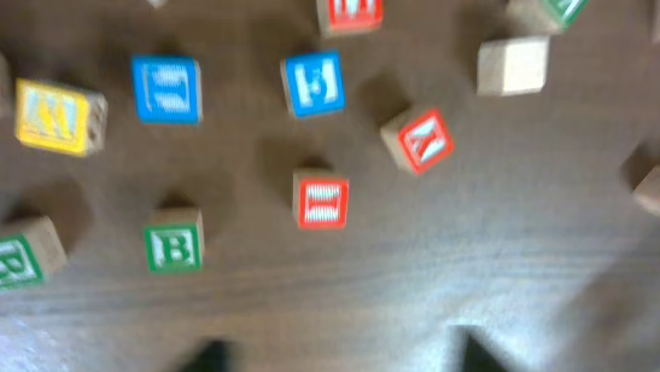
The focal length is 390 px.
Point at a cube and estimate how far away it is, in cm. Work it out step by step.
Pixel: (311, 76)
Edges: (308, 54), (320, 115)
Size in pixels = √((320 − 308)² + (115 − 54)²) = 62 px
Physical size ≈ 3.3 cm
Depth = focal length × physical size / size in pixels = 390 × 3.3 / 62 = 20.8 cm
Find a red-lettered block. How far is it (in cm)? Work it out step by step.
Pixel: (320, 187)
Edges: (293, 199), (348, 199)
Size in pixels = 348 − 293 = 55 px
Physical size ≈ 3.4 cm
Depth = focal length × physical size / size in pixels = 390 × 3.4 / 55 = 24.1 cm
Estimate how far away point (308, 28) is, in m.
0.237
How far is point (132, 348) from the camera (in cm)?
27.9
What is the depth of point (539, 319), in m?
0.356
